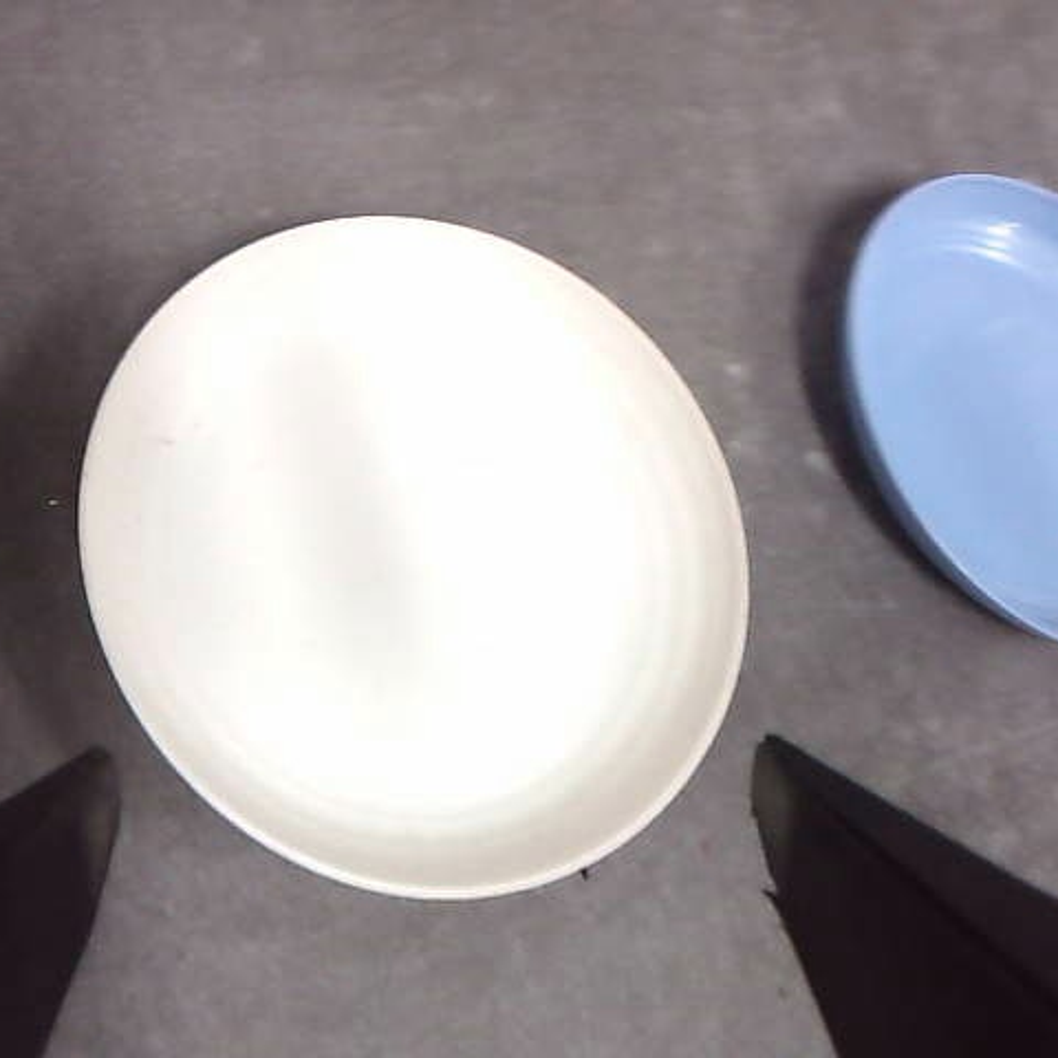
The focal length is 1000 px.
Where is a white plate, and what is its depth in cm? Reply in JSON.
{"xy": [411, 532], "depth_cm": 31.6}
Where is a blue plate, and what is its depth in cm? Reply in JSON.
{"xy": [1019, 397], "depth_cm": 41.3}
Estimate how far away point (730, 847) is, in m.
0.322
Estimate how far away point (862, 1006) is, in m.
0.097
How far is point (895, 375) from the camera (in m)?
0.393
